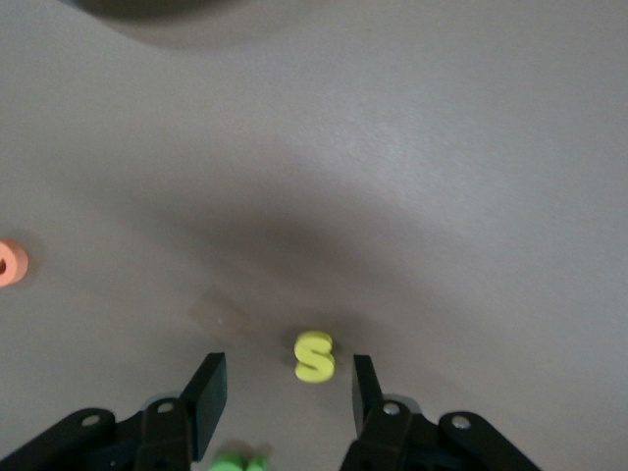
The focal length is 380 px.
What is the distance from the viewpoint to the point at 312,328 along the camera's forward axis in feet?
0.657

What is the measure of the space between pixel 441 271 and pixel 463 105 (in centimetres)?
8.1

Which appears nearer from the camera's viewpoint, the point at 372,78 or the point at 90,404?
the point at 372,78

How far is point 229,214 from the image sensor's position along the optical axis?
19.4 centimetres

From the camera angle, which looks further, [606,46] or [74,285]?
[74,285]

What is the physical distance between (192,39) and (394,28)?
3.83 inches

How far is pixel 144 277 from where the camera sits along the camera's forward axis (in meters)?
0.202

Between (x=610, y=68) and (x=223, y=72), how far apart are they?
0.182 metres

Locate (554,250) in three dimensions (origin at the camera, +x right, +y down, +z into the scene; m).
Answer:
(0.118, 0.007, 0.187)

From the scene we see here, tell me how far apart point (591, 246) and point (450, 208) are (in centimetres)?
7.2

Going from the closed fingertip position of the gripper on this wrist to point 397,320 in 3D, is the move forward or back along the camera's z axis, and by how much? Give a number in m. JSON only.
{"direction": "forward", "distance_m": 0.033}

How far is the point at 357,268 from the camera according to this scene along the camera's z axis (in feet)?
0.637

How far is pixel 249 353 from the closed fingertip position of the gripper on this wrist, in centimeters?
4.8

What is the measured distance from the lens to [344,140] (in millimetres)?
186

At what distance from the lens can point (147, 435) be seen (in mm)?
103

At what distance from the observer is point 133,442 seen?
0.106 m

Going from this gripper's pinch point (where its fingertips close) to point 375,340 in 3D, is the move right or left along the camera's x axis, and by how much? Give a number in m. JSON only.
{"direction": "right", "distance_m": 0.042}

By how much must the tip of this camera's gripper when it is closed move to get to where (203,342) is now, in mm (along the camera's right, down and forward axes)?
(-50, -2, 41)

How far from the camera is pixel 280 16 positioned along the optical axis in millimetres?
179

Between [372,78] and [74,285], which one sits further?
[74,285]

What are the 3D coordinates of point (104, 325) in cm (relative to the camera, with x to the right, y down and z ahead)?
(-11.7, 4.9, 20.7)

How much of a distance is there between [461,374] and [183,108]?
19.8cm

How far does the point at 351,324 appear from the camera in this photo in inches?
7.82

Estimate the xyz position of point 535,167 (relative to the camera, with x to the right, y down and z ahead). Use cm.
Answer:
(10.6, -3.4, 18.2)

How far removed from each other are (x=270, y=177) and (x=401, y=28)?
0.093 meters
